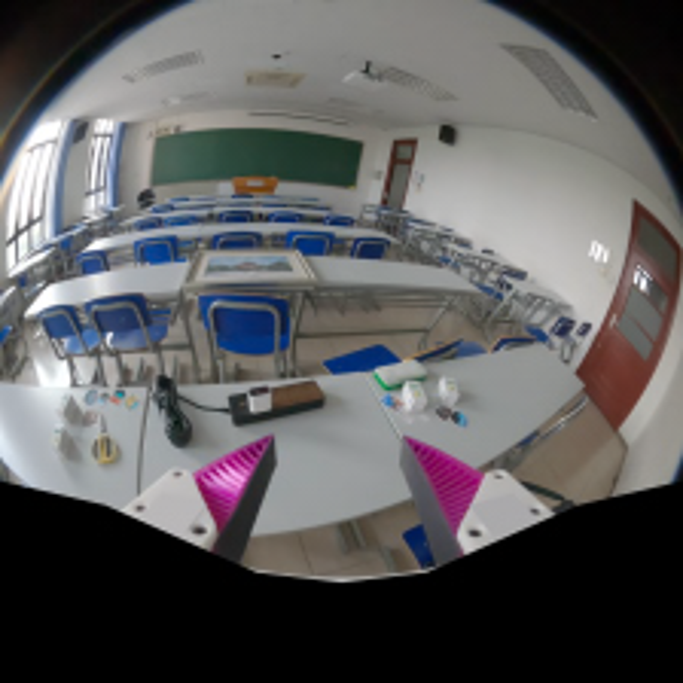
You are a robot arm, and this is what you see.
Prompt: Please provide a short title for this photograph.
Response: Robot Gripper in a Classroom

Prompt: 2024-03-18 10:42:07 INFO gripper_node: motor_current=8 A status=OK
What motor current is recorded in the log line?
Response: 8 A

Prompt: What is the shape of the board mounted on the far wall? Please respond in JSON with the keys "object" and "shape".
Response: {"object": "board", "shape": "rectangular"}

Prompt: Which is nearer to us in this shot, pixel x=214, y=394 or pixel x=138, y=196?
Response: pixel x=214, y=394

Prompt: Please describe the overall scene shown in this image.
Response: The image is a wide, fisheye view of a room with rows of pale tables and blue chairs facing a green board. In the foreground, two gripper fingers with magenta ridged surfaces extend over a table holding scissors, a black cable and several small items. Windows line the left side, and reddish-brown doors are visible on the right.

